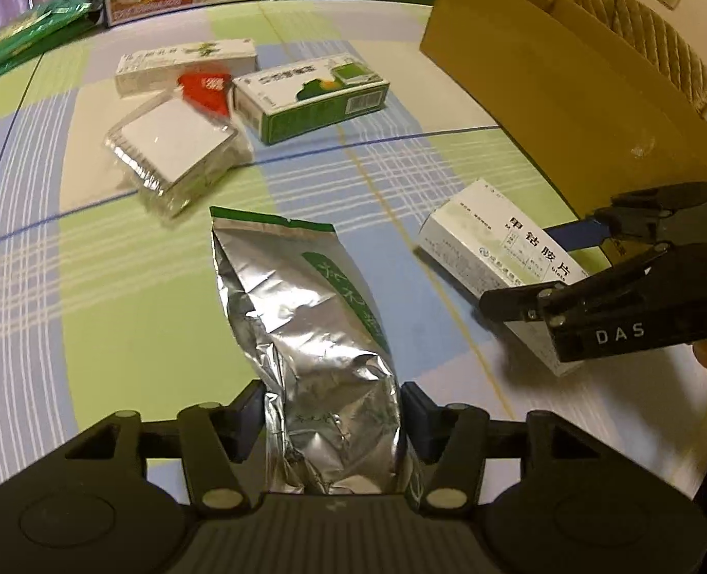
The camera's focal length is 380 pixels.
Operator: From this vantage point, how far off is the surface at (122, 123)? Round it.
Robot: The surface at (122, 123) sits about 19 centimetres away.
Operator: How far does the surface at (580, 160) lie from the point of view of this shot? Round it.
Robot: About 27 centimetres.
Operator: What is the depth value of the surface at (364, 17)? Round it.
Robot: It's roughly 40 centimetres from the lens.
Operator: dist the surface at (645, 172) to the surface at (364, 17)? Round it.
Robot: approx 38 centimetres
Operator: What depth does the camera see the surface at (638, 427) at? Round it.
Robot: The surface at (638, 427) sits about 20 centimetres away.
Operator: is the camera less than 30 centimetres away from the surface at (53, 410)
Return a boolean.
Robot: True
